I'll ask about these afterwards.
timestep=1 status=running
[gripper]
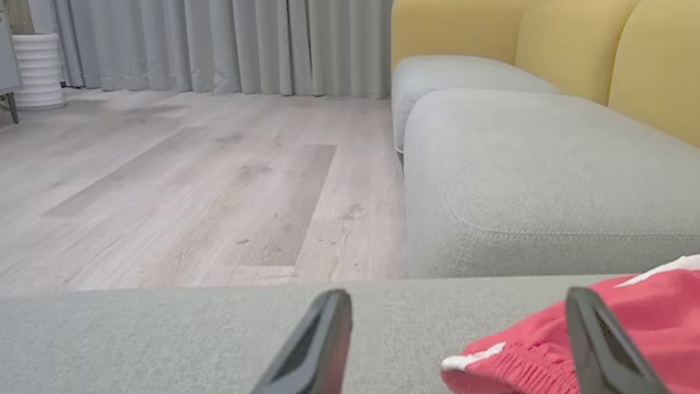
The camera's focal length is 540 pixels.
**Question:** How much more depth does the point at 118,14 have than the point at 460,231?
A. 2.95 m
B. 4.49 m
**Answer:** A. 2.95 m

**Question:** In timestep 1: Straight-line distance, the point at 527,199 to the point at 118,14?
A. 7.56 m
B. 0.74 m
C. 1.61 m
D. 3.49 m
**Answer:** D. 3.49 m

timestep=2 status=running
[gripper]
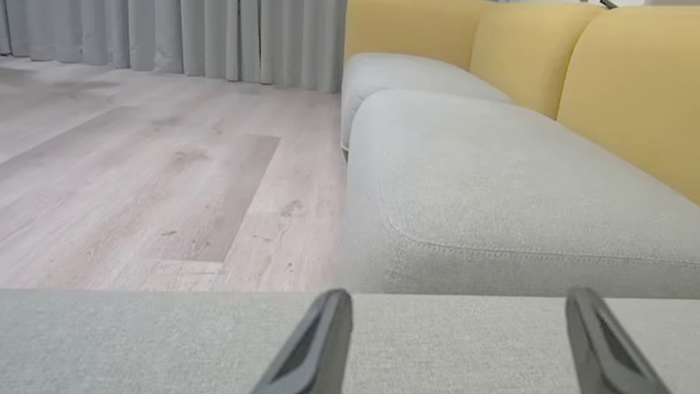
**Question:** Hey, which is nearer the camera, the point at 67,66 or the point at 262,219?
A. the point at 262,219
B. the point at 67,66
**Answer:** A. the point at 262,219

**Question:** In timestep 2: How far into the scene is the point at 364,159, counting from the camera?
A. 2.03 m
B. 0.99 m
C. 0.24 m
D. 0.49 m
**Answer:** B. 0.99 m

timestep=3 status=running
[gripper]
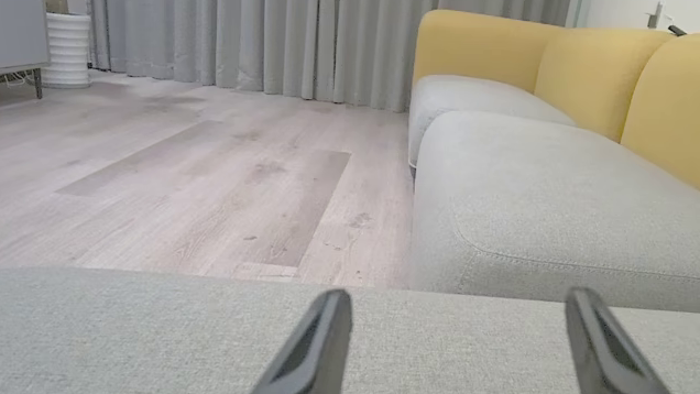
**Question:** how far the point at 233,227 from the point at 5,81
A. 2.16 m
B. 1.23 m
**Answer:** A. 2.16 m

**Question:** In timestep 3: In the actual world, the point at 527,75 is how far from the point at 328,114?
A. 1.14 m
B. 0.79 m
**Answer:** A. 1.14 m

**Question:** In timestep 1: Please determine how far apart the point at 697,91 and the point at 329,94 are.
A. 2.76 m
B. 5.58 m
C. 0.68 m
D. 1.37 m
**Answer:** A. 2.76 m

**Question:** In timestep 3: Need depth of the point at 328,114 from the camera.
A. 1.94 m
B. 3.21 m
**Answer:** B. 3.21 m

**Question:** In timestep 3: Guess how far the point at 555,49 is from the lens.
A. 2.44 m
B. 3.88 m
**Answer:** A. 2.44 m

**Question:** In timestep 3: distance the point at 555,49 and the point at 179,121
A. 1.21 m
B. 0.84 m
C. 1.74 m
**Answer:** C. 1.74 m

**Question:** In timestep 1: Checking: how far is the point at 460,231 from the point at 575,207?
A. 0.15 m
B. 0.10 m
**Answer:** A. 0.15 m

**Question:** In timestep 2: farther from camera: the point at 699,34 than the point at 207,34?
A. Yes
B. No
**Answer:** B. No

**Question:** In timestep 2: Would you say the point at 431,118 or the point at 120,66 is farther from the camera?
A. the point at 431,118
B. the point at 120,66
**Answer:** B. the point at 120,66

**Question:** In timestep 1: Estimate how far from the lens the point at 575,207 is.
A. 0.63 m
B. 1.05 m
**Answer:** A. 0.63 m

